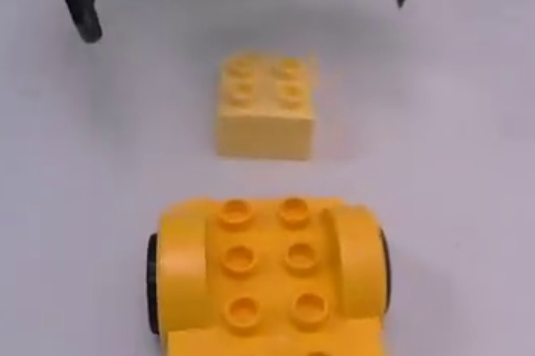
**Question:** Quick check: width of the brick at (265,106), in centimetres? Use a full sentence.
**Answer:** The real width of the brick at (265,106) is roughly 3.3 centimeters.

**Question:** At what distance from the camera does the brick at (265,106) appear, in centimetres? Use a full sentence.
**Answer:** Along the camera's viewing axis, the brick at (265,106) is 20.0 centimeters out.

